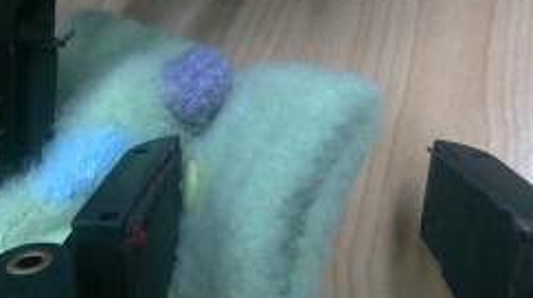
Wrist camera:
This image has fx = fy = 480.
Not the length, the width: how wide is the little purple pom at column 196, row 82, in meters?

0.014

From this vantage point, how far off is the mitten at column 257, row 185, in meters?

0.087

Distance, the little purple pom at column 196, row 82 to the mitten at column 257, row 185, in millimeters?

27

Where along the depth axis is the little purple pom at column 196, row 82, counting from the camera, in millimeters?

98

